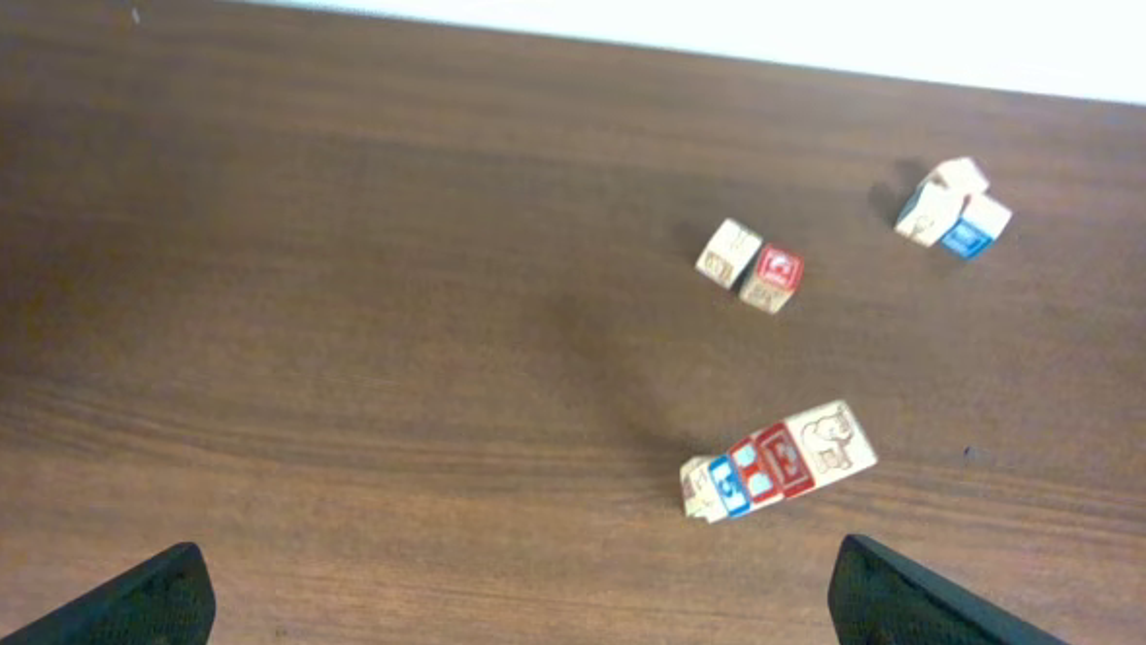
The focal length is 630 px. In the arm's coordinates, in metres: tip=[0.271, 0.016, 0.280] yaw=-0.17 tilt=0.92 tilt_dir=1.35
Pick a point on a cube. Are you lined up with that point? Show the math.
Cube: pixel (768, 290)
Going straight down, the gripper lands at: (486, 638)
Gap right in the picture ≈ 0.191 m
Gap up in the picture ≈ 0.229 m
Picture right, in the arm's axes = (cos(yaw), sin(yaw)) = (cos(-0.17), sin(-0.17)) = (0.986, -0.169)
Picture up, in the arm's axes = (-sin(yaw), cos(yaw)) = (0.169, 0.986)
Move = gap right × picture right + gap up × picture up = 0.191 × (0.986, -0.169) + 0.229 × (0.169, 0.986) = (0.227, 0.194) m
New position = tip + move = (0.271, 0.016) + (0.227, 0.194) = (0.498, 0.210) m
Length of the move = √(0.227² + 0.194²) = 0.299 m
Lined up (within 0.02 m)? 0.299 ≥ 0.02, so no
